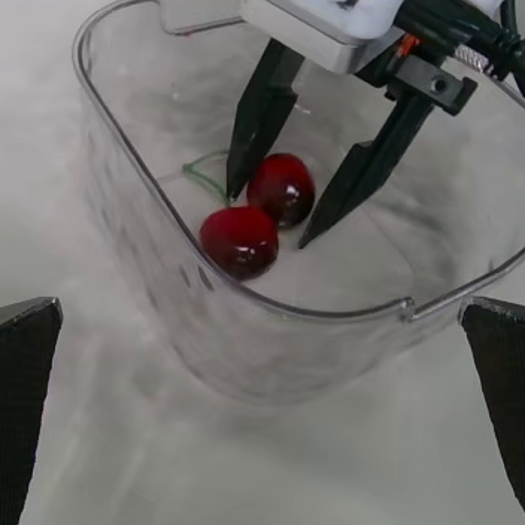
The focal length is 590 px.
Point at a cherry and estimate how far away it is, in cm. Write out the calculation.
Position in the image: (239, 236)
Edges: (215, 213), (269, 267)
Apparent size = √((269 − 215)² + (267 − 213)²) = 76 px
Physical size ≈ 3.0 cm
Distance = focal length × physical size / apparent size = 590 × 3.0 / 76 = 23.3 cm
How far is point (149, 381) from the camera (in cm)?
20.9
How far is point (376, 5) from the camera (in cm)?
13.6
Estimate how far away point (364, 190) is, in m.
0.226
